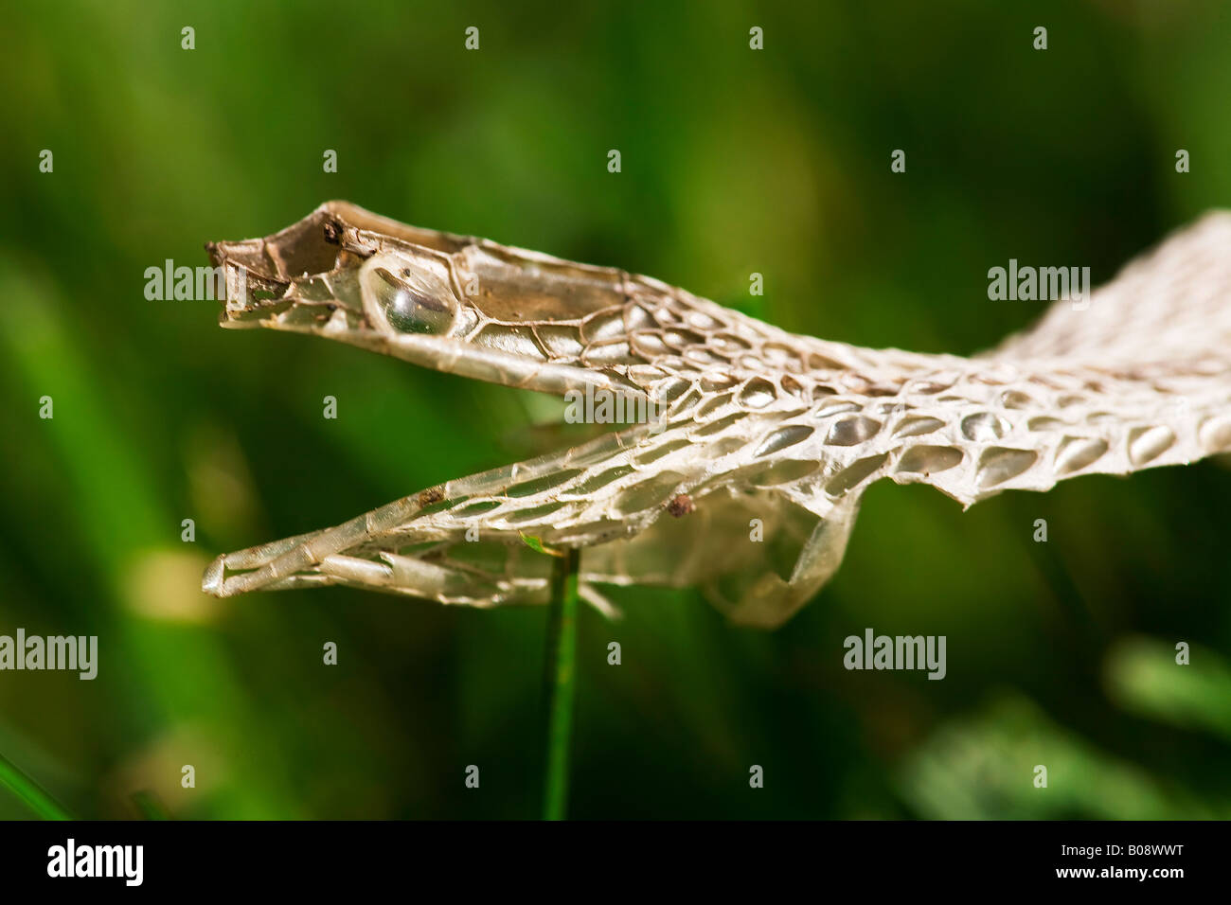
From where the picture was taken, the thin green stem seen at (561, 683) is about 0.07 meters away.
